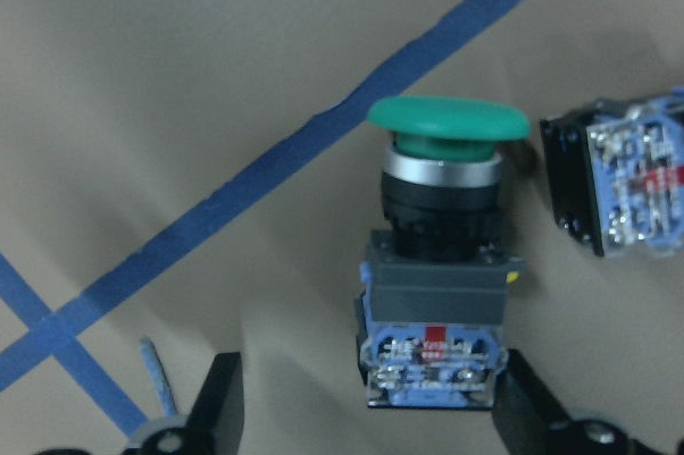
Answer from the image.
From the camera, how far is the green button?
Approx. 11.6 centimetres.

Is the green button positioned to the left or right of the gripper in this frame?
Right.

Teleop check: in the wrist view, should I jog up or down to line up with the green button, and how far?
Up 7.4 centimetres.

